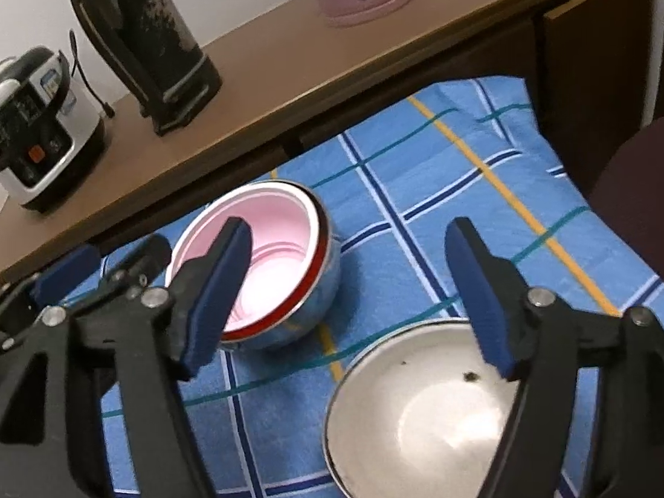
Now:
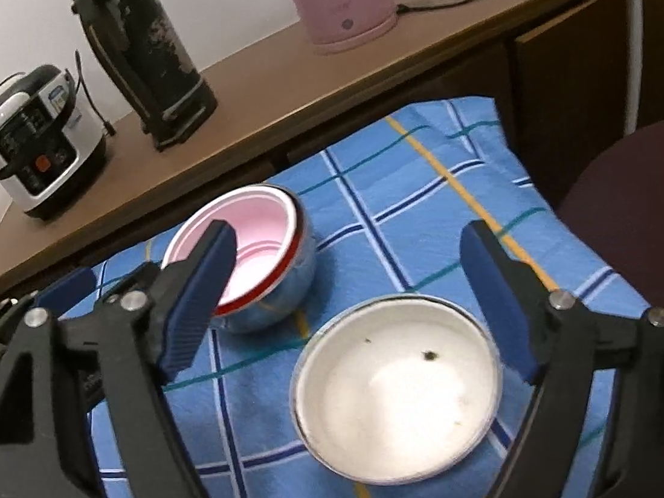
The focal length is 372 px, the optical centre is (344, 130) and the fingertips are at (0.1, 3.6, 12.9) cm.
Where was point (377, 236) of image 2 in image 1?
[406, 236]
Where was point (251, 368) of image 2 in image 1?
[270, 387]
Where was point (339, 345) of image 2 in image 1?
[375, 370]
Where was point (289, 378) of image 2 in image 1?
[316, 403]
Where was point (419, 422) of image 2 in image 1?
[459, 449]
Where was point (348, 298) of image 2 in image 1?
[377, 310]
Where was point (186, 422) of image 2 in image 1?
[203, 442]
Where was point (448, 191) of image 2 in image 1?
[484, 186]
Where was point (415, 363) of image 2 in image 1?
[456, 386]
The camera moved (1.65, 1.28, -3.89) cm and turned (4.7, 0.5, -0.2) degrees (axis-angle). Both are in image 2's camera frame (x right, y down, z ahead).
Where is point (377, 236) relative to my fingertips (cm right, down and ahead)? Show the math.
In image 1: (406, 236)
Lens distortion: small
With the camera's turn undone = (406, 236) rotated by (-4.7, -0.5, 0.2) degrees = (404, 270)
Parallax in y = 270 - 236 = 34 px
Pixels from centre = 270 - 130 = 140 px
Depth = (focal length * move down - pixels from centre * move ahead) / parallax = (372 * 1.28 - 140 * (-3.89)) / 34 = (476.16 - (-544.6)) / 34 = 1020.76 / 34 = 30.0 cm
Right of the camera: about 2.7 cm
Down from the camera: about 8.8 cm
Offset = (right, down, depth) - fingertips = (2.7, 8.8, 30.0) - (0.1, 3.6, 12.9) = (2.6, 5.2, 17.1) cm
Would the fingertips close on that exact spot? no
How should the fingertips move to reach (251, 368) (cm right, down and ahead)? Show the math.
In image 1: (270, 387)
Lens distortion: too large to triangulate
Depth: about 22.6 cm
Right of the camera: about -6.9 cm
Down from the camera: about 17.5 cm
Offset = (right, down, depth) - fingertips = (-6.9, 17.5, 22.6) - (0.1, 3.6, 12.9) = (-7.0, 13.9, 9.7) cm
Would the fingertips close on that exact spot? no
